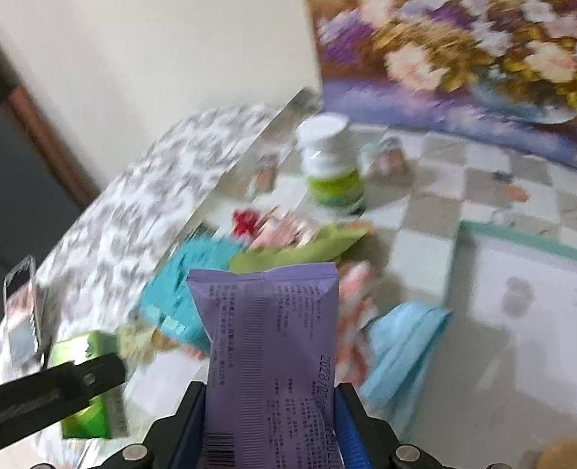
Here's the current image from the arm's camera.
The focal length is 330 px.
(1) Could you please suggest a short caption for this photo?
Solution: Gripper holding a purple packet
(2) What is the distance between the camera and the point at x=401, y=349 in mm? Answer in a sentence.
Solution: The point at x=401, y=349 sits about 190 mm away.
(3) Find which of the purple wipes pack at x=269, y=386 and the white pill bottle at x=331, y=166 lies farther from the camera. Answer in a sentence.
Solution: I think the white pill bottle.
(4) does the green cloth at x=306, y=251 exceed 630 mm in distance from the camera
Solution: no
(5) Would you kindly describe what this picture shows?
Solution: A black gripper is in front of a table with a patterned covering, where a purple packet, a pile of colourful cloth-like items, a white container and a pale bin with a green rim can be seen in front of a floral picture.
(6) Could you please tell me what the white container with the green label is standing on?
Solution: The patterned table covering
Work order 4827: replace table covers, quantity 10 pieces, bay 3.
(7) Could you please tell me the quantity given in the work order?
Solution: The quantity given is 10 pieces.
